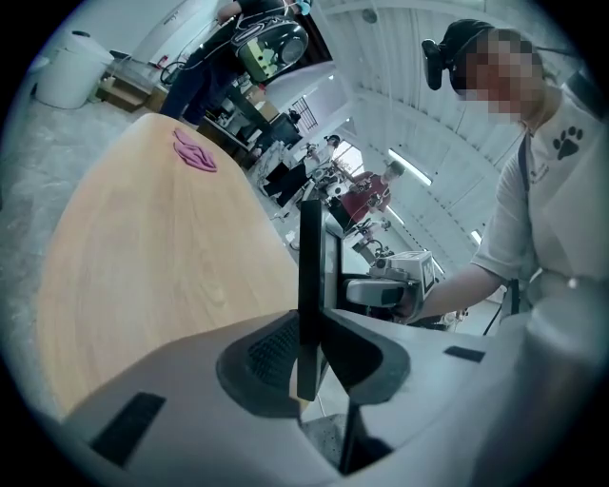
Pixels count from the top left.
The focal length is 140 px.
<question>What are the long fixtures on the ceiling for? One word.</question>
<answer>Lighting</answer>
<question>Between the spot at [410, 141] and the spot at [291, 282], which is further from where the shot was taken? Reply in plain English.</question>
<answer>The spot at [410, 141] lies farther out.</answer>
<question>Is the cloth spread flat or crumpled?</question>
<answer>Crumpled</answer>
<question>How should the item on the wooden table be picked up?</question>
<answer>Pinch it gently from above</answer>
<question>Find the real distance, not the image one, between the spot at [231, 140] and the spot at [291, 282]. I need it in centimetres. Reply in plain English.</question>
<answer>Around 213 centimetres.</answer>
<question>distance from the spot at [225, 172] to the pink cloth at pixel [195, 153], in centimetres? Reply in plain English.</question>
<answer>14 centimetres or so.</answer>
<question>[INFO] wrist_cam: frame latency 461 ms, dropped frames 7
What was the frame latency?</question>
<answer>461 ms</answer>
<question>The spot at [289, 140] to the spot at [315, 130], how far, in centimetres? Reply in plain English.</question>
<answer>Straight line: 59 centimetres.</answer>
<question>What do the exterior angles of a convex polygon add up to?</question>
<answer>The exterior angles, one per vertex, always add up to 360 degrees.</answer>
